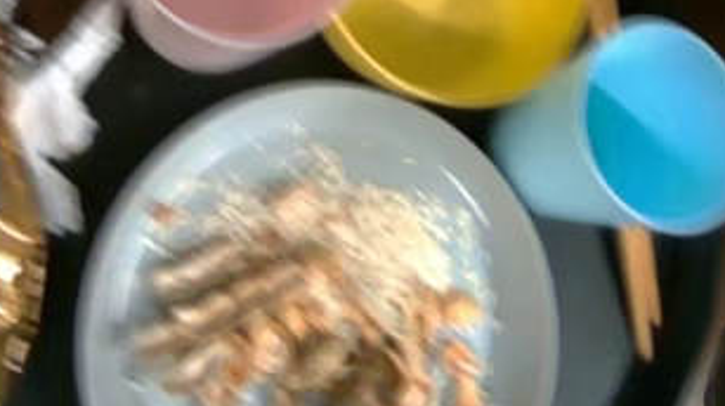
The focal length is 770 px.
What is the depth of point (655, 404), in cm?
34.3
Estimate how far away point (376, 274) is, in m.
0.309
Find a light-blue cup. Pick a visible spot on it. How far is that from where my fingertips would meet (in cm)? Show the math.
Where the fingertips would meet: at (337, 372), depth ~ 9.5 cm
Light-blue cup: at (622, 149), depth ~ 33.5 cm
Ahead = object depth - fingertip depth = 33.5 - 9.5 = 24.0 cm
Right of the fingertips ~ 12.2 cm
Down from the fingertips ~ -1.2 cm
Straight-line distance = sqrt(ahead**2 + right**2 + down**2) = sqrt(24.0**2 + 12.2**2 + (-1.2)**2) = 26.9 cm
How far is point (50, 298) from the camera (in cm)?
27.8
